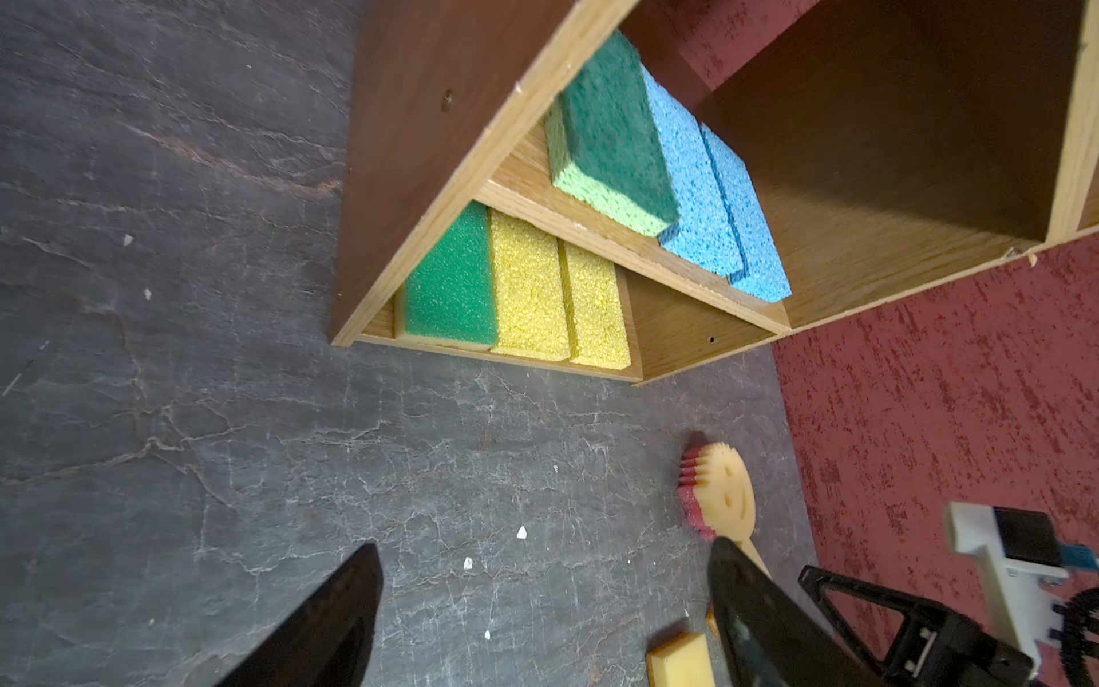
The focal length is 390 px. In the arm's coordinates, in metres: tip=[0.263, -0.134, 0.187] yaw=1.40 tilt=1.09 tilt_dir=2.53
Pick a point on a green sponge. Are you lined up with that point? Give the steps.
Green sponge: pixel (608, 168)
Where the gripper would land, going straight down: (333, 558)
Offset right in the picture ≈ 0.025 m
Offset up in the picture ≈ 0.135 m
Picture right, in the arm's axes = (cos(yaw), sin(yaw)) = (cos(1.40), sin(1.40)) = (0.170, 0.985)
Picture up, in the arm's axes = (-sin(yaw), cos(yaw)) = (-0.985, 0.170)
Move = offset right × picture right + offset up × picture up = 0.025 × (0.170, 0.985) + 0.135 × (-0.985, 0.170) = (-0.129, 0.048) m
Target = tip + move = (0.263, -0.134) + (-0.129, 0.048) = (0.134, -0.086) m
Distance to move = √((-0.129)² + 0.048²) = 0.138 m
Lined up (within 0.02 m)? 0.138 ≥ 0.02, so no
